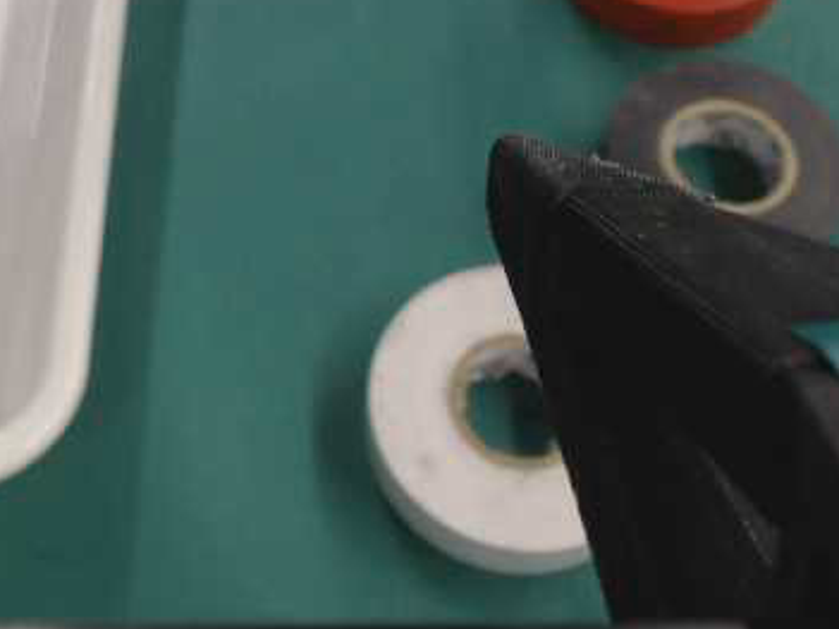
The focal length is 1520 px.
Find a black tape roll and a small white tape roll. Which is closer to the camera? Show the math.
Black tape roll: at (735, 108), depth ≈ 43.4 cm
Small white tape roll: at (500, 513), depth ≈ 37.1 cm
Comparison: 37.1 < 43.4
Answer: small white tape roll
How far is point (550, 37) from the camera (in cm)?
47.2
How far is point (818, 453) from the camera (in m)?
0.092
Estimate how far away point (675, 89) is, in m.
0.438
